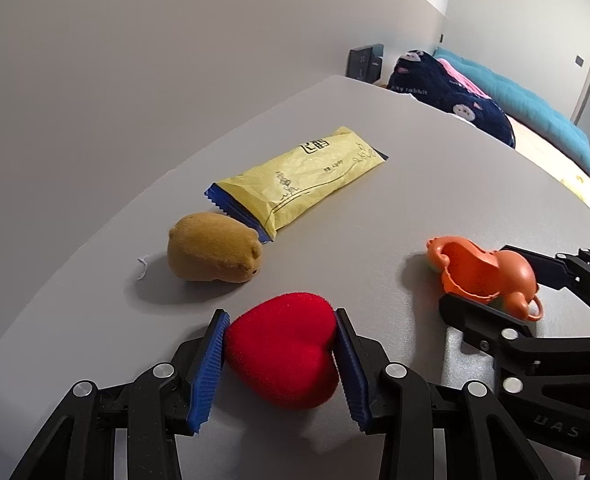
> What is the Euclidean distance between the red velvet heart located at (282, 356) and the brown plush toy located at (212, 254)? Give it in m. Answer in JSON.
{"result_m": 0.052}
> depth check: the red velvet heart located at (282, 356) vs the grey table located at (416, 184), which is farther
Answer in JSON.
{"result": "grey table"}
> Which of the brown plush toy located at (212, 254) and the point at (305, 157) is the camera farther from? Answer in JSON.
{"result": "point at (305, 157)"}
